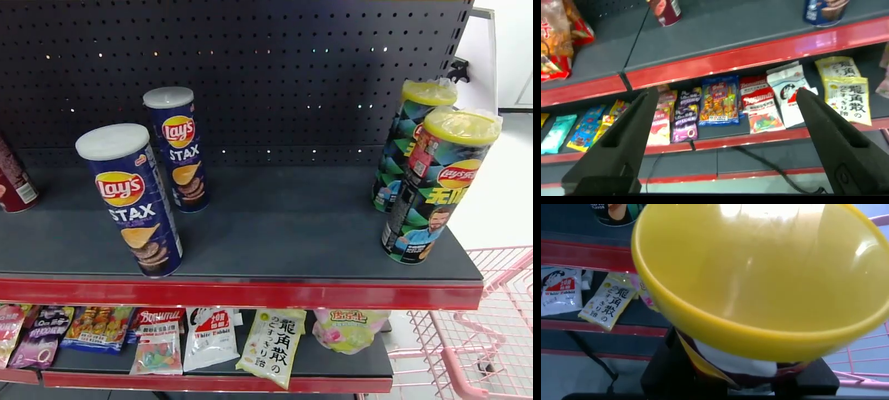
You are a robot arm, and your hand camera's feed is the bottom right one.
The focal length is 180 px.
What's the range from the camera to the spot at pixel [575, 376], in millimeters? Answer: Looks like 956 millimeters.
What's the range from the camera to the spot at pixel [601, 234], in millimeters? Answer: Looks like 248 millimeters.
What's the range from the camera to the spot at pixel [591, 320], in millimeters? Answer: Looks like 592 millimeters.
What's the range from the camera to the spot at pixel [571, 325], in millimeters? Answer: Looks like 616 millimeters.
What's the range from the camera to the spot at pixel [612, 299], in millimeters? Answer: Looks like 625 millimeters.
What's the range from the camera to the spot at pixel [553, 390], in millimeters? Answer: Looks like 933 millimeters.
